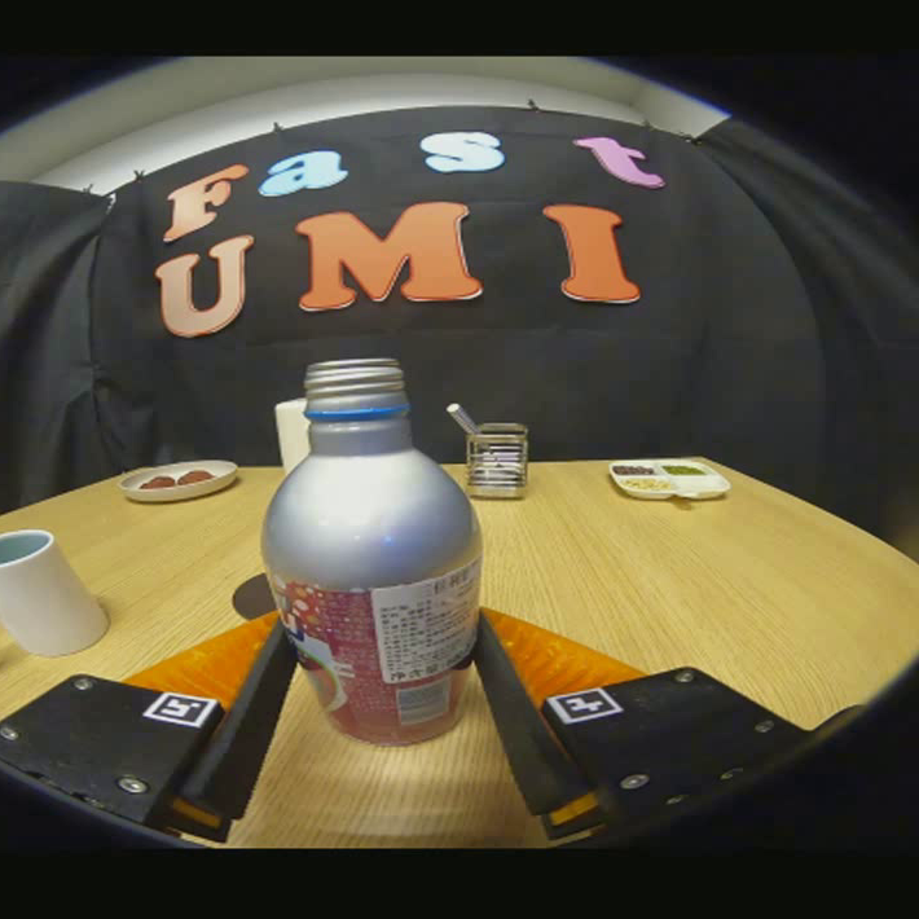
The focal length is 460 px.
Please work out how wide the bottle seen at (373, 570) is.
(A) 9.0 cm
(B) 15.3 cm
(C) 5.3 cm
(C) 5.3 cm
The wooden tabletop seen at (697, 583) or the bottle seen at (373, 570), which one's closer?
(A) the wooden tabletop
(B) the bottle
(B) the bottle
Estimate the true distance between the bottle seen at (373, 570) and the divided white dish seen at (671, 478).
(A) 84.2 cm
(B) 42.9 cm
(B) 42.9 cm
Estimate the distance from the camera to the divided white dish seen at (671, 478).
(A) 83.6 cm
(B) 40.8 cm
(C) 171.0 cm
(D) 19.9 cm
(B) 40.8 cm
At what distance from the camera does the white cup seen at (30, 592) appear?
(A) 15.4 cm
(B) 8.0 cm
(A) 15.4 cm
